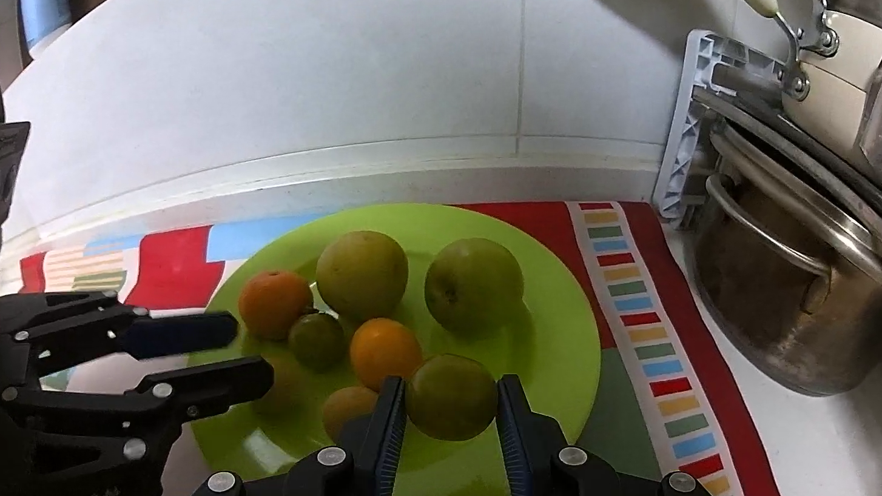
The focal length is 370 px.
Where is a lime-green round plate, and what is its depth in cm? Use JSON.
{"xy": [450, 487], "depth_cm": 12.8}
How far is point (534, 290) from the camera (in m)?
0.20
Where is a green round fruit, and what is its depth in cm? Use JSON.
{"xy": [450, 397], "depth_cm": 10.7}
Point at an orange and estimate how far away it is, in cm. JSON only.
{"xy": [386, 348], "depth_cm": 15.7}
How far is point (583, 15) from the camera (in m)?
0.20
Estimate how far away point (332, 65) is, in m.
0.21
